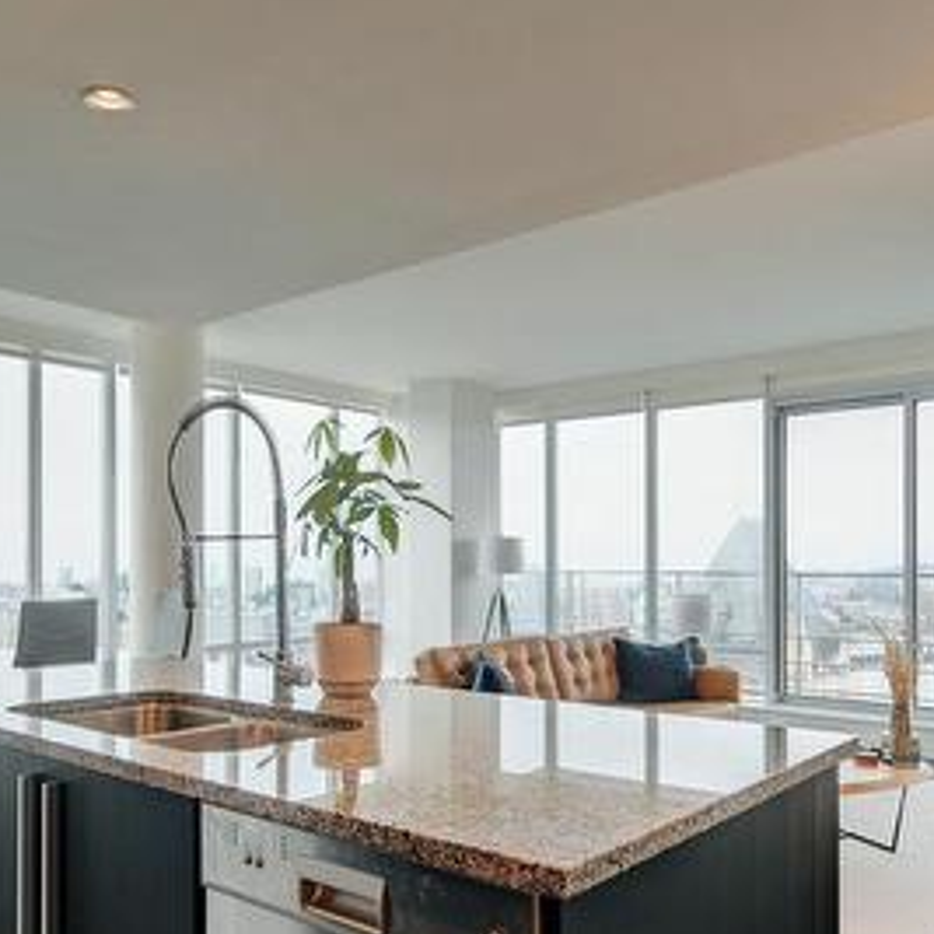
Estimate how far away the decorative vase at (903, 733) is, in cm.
389.6
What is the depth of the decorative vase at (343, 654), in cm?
212.5
